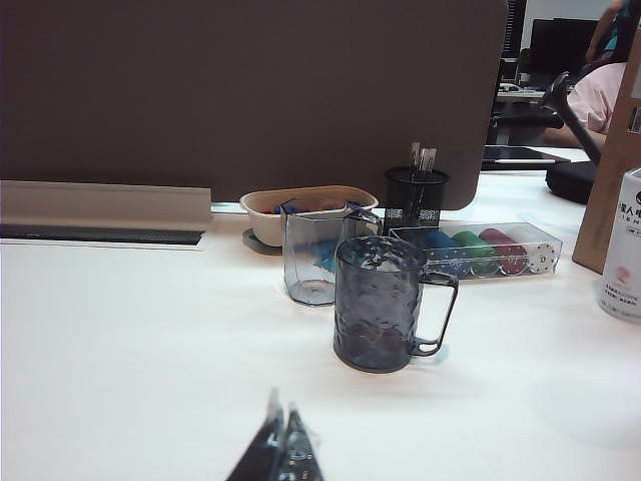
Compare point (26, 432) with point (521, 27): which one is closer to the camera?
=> Point (26, 432).
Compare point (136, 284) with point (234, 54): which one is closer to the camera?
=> Point (136, 284).
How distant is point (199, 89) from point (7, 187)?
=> About 32.8 cm.
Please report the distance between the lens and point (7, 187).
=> About 68.6 cm.
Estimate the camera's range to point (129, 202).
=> About 69.5 cm.
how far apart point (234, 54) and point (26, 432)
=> About 51.5 cm.
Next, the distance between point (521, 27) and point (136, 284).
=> About 393.7 cm.
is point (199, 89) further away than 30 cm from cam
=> Yes.
